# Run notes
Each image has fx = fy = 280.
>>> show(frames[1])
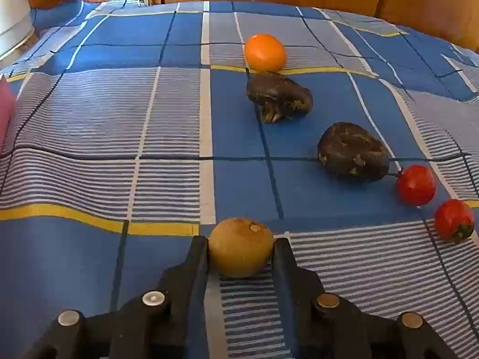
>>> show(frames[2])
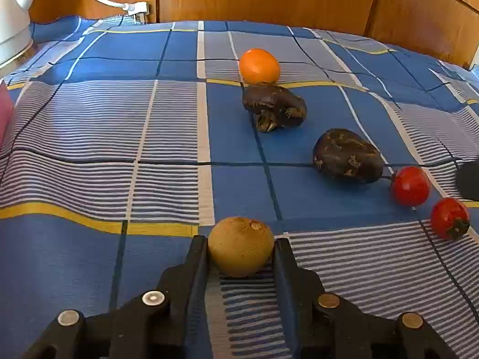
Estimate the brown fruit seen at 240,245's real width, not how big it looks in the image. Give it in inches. roughly 1.0in
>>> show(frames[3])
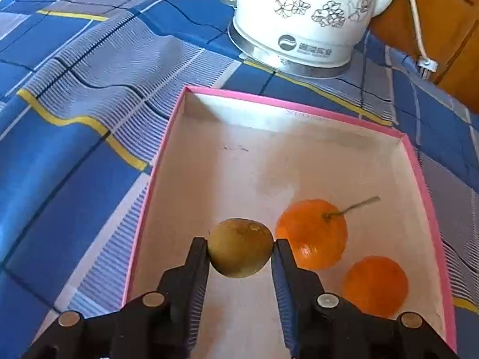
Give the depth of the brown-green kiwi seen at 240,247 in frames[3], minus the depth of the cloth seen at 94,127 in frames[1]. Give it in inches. -2.6in
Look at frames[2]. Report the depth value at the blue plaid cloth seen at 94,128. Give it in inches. roughly 6.9in
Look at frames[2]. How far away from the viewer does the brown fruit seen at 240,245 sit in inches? roughly 4.2in
